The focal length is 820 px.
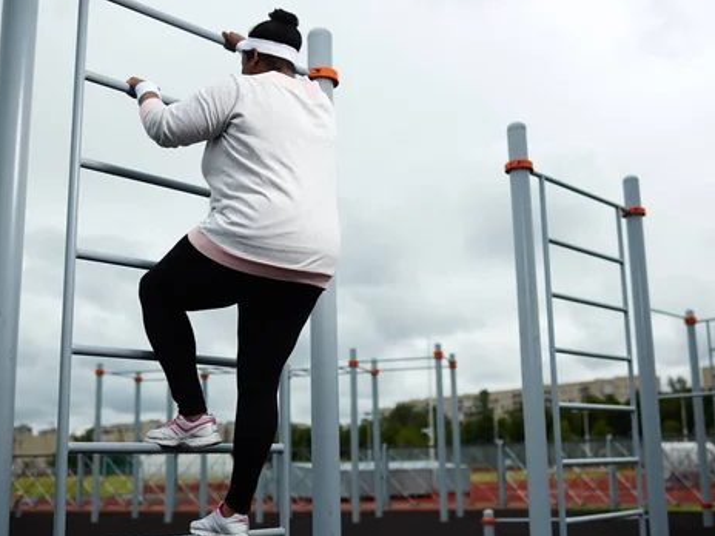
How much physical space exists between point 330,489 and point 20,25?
5.06 ft

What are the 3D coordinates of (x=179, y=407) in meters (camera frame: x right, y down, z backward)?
(-0.45, 0.35, -2.05)

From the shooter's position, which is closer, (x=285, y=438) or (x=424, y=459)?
(x=285, y=438)

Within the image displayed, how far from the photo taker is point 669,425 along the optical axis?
28.8 metres

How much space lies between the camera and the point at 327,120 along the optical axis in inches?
85.4

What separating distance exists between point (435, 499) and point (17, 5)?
571 inches

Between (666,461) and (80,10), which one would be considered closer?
(80,10)

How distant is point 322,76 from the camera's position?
272 cm

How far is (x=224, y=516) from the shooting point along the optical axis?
203 cm

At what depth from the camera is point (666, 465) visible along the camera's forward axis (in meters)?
14.5

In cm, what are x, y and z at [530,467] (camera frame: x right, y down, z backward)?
(78, 90, -366)

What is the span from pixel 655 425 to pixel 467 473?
12090mm

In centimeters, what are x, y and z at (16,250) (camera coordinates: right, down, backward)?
(-80, -4, -190)

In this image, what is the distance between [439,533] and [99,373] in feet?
18.0

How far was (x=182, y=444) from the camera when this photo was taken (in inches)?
81.7

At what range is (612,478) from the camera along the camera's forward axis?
1056cm

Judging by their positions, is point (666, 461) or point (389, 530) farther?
point (666, 461)

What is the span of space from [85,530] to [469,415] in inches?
1378

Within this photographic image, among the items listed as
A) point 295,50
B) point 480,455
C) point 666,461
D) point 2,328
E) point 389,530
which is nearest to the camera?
point 2,328

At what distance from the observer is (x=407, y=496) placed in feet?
49.4

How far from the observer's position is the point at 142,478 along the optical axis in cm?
1370

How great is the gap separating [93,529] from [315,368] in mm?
8603

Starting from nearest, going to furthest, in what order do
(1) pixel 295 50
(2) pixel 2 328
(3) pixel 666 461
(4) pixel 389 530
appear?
1. (2) pixel 2 328
2. (1) pixel 295 50
3. (4) pixel 389 530
4. (3) pixel 666 461
